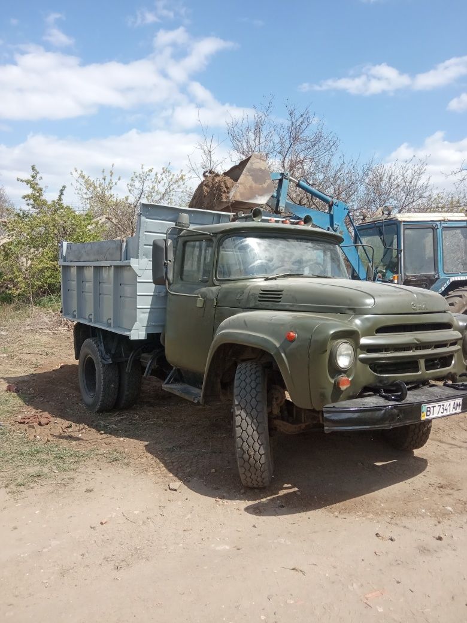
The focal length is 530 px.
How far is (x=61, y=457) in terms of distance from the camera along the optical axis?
4.94 meters

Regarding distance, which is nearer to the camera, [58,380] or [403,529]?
[403,529]

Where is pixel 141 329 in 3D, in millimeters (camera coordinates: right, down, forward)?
(-973, 193, 5566)

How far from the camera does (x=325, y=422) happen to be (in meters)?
3.44

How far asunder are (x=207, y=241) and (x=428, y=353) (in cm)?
226

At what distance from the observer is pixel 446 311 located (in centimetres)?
433

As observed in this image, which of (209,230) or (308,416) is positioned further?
(209,230)

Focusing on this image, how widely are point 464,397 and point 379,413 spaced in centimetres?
84

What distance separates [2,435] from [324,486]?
347 cm

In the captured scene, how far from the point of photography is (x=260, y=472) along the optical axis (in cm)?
398

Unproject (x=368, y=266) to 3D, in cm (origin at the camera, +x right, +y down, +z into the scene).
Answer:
(156, -52, 609)

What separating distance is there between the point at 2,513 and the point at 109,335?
9.91 ft

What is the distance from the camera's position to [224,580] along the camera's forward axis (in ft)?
9.62

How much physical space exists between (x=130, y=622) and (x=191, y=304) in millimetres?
3009

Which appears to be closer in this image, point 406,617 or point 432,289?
point 406,617

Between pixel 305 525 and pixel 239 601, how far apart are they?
0.97 meters

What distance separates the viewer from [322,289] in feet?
13.2

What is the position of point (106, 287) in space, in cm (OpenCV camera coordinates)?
(-151, -29, 625)

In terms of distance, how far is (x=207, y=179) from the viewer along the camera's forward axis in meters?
7.41

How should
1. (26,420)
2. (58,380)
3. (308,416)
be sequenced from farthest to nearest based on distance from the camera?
(58,380)
(26,420)
(308,416)

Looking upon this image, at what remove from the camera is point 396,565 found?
120 inches

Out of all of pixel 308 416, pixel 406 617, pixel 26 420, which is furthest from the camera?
pixel 26 420

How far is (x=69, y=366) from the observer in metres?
9.26
